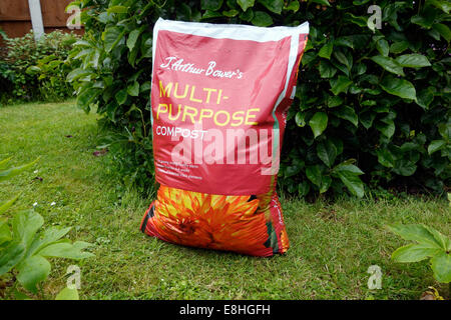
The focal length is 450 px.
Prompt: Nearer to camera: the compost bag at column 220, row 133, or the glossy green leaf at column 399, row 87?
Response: The compost bag.

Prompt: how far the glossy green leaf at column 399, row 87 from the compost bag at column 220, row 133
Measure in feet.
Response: 2.2 feet.

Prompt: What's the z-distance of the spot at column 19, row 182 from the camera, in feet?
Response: 6.0 feet.

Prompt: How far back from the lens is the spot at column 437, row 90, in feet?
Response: 5.5 feet.

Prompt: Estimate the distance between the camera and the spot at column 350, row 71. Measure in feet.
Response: 5.3 feet.

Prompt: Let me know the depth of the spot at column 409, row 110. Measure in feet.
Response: 5.8 feet.

